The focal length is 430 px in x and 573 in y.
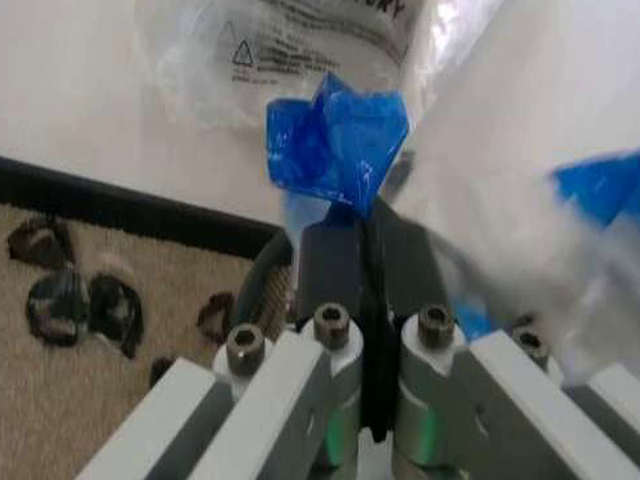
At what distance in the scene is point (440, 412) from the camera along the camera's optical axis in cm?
9.0

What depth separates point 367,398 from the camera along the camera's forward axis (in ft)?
0.336

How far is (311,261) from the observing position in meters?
0.111

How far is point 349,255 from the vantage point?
0.112 meters

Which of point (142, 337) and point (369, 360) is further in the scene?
point (142, 337)

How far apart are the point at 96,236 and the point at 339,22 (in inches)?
13.14

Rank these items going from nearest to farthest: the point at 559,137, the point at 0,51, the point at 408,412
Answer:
the point at 408,412 → the point at 0,51 → the point at 559,137

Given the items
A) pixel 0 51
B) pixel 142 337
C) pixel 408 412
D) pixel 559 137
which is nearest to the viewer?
pixel 408 412

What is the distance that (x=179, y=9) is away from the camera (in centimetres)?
32.8

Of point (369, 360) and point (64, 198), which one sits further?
point (64, 198)

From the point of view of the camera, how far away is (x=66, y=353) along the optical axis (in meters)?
0.425

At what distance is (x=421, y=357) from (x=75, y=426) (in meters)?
0.412

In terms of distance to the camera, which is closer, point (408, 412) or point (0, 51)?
point (408, 412)

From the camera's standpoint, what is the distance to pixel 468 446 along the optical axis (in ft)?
0.272

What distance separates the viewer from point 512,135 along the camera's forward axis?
1.762ft

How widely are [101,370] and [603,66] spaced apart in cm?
61.8

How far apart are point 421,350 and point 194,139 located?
1.373 feet

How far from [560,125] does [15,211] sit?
65.8 centimetres

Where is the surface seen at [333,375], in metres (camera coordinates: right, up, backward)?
(0.003, -0.020, -0.086)

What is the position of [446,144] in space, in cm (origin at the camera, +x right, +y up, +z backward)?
(16.0, 9.0, -52.8)

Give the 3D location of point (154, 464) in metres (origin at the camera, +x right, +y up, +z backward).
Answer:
(-0.024, -0.025, -0.064)

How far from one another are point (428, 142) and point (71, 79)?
15.34 inches

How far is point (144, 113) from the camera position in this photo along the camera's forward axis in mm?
436
